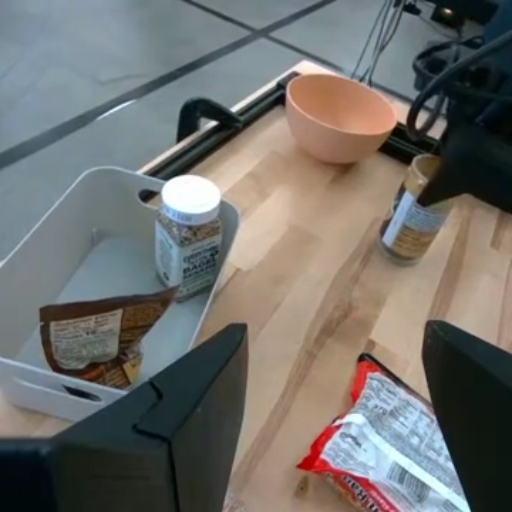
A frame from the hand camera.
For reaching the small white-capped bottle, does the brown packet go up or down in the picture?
up
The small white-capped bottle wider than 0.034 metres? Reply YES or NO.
YES
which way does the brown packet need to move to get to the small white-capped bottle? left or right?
right
